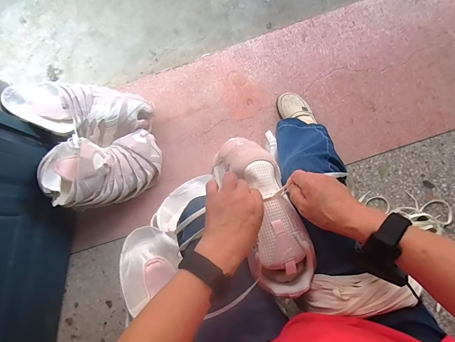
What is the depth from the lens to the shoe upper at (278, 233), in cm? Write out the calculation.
Edges: (232, 138), (295, 298)
True span across the view ≈ 27.9 cm
Apparent span = √((295 − 232)² + (298 − 138)²) = 172 px
Focal length ≈ 300 px
Distance = focal length × true span ÷ apparent span = 300 × 27.9 ÷ 172 = 48.7 cm
